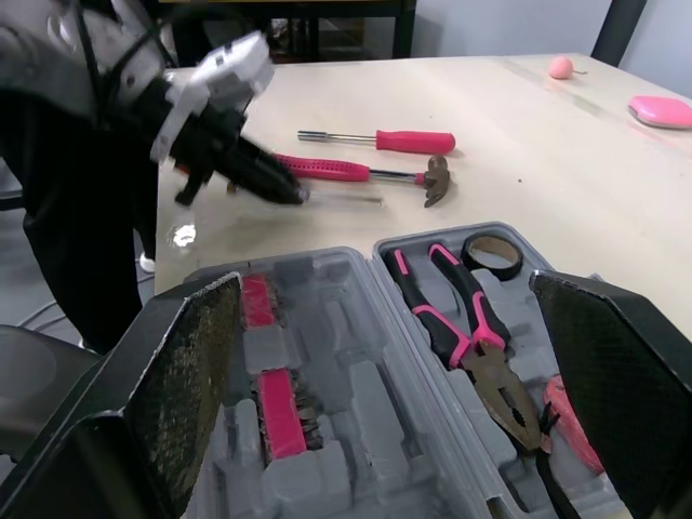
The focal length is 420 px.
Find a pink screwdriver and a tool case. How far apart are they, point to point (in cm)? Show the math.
Pink screwdriver: at (428, 143), depth ≈ 44.9 cm
Tool case: at (414, 448), depth ≈ 20.3 cm
Difference in the image plane ≈ 22.0 cm
Depth difference = 44.9 − 20.3 = 24.6 cm
Total distance = √(difference in the image plane² + depth difference²) = √(22.0² + 24.6²) = 33.0 cm
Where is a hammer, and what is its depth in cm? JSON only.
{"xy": [306, 168], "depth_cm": 40.6}
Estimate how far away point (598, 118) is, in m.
0.562
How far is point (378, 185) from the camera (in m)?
0.401
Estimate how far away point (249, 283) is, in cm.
28.0
